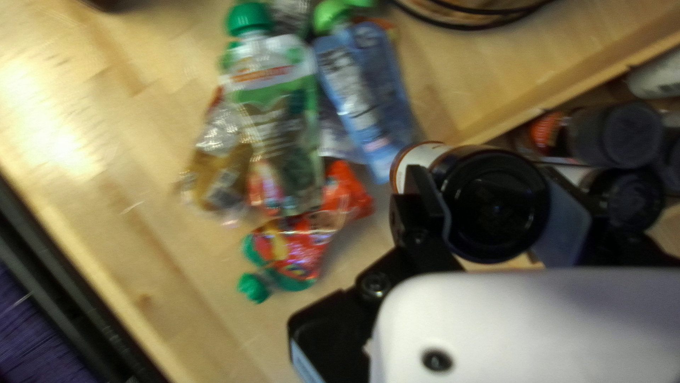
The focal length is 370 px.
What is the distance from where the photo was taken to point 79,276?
339 mm

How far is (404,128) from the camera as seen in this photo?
12.42 inches

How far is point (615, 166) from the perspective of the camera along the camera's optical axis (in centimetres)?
24.0

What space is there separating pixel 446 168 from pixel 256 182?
19.6cm

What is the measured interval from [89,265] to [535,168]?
0.36 metres

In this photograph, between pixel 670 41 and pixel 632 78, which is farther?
pixel 632 78

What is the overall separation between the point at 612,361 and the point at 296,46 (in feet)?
0.88

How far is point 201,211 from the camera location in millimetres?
302

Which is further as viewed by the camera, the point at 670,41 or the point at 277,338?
the point at 277,338

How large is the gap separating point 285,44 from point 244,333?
262 mm

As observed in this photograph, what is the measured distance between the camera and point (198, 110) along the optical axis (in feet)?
1.08

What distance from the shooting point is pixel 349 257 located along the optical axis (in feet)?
1.16

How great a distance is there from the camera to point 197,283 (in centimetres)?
34.5

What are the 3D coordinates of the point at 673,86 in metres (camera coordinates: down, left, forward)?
(-0.077, -0.265, 0.289)

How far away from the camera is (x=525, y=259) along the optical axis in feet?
1.05

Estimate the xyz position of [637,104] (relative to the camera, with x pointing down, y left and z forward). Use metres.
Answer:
(-0.051, -0.191, 0.233)

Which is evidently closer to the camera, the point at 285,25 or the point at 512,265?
the point at 285,25
